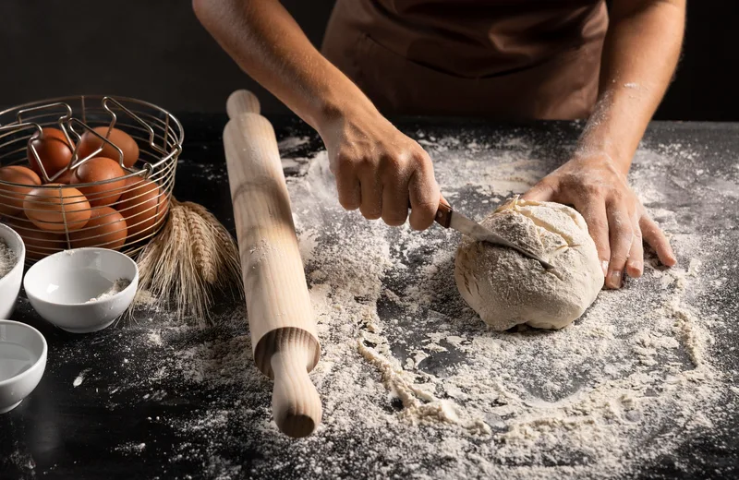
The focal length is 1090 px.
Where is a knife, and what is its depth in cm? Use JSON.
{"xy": [479, 232], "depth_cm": 93.8}
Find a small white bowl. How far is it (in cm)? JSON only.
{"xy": [81, 288], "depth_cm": 92.6}
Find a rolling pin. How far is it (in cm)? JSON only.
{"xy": [271, 268], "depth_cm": 88.6}
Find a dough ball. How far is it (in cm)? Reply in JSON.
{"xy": [525, 277], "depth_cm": 91.3}
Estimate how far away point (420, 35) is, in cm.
119.9
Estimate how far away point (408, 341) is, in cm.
90.6
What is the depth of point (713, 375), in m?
0.875
